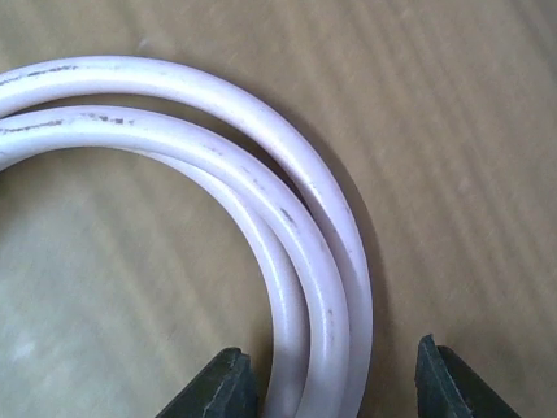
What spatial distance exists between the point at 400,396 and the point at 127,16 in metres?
0.09

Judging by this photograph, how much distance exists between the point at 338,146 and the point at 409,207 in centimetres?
1.9

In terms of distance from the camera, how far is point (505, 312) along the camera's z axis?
9.9cm

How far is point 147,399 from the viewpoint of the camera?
0.10 meters

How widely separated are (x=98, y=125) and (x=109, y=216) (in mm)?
19

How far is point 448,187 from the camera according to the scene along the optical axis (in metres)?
0.10

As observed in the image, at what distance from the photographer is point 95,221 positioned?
105 mm

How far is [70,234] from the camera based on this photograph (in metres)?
0.10

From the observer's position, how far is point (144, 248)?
0.341 ft

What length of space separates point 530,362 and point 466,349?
13 millimetres

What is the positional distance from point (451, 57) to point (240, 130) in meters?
0.04

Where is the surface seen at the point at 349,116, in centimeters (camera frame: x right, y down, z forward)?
(1.5, -1.9, 10.2)

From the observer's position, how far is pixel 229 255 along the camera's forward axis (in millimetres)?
103

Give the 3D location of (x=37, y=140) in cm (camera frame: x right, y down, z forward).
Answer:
(-4.3, -1.2, 9.6)

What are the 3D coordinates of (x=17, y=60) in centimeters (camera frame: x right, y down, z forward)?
(-5.2, -3.0, 10.7)

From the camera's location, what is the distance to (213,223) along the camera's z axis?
10.3cm

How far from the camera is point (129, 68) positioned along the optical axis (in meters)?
0.10

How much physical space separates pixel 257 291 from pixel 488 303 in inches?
1.84
